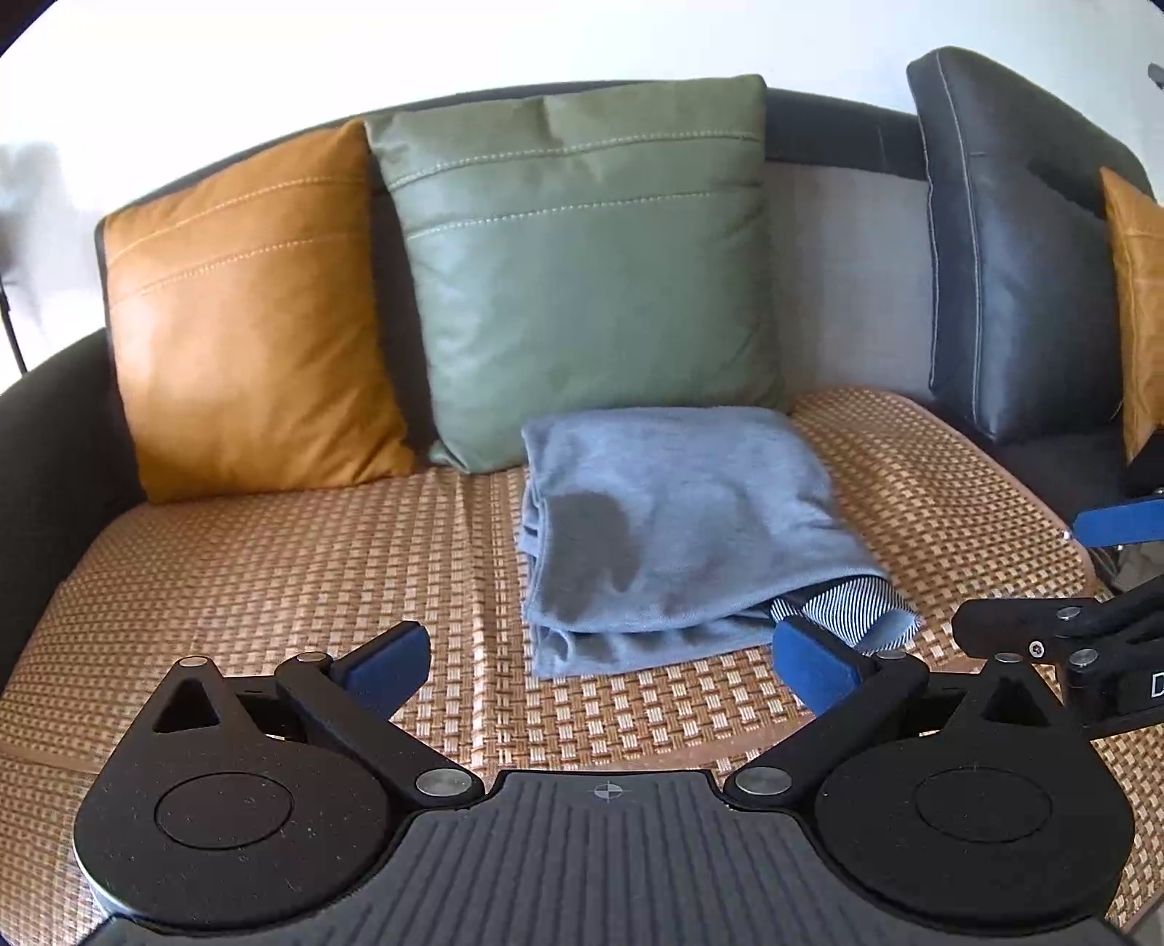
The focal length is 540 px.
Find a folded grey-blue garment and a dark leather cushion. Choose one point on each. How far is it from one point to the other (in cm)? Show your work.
Folded grey-blue garment: at (677, 525), depth ≈ 41.2 cm
Dark leather cushion: at (1019, 255), depth ≈ 48.3 cm
Gap in the image plane ≈ 57.0 cm
Depth gap = 48.3 - 41.2 = 7.1 cm
Straight-line distance = √(gap in the image plane² + depth gap²) = √(57.0² + 7.1²) = 57.4 cm
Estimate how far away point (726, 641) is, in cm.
34.7
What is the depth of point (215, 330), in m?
0.446
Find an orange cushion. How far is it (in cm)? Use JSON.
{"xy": [255, 313], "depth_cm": 45.4}
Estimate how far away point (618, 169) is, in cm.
46.0
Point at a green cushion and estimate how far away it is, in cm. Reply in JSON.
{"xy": [583, 270], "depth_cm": 49.5}
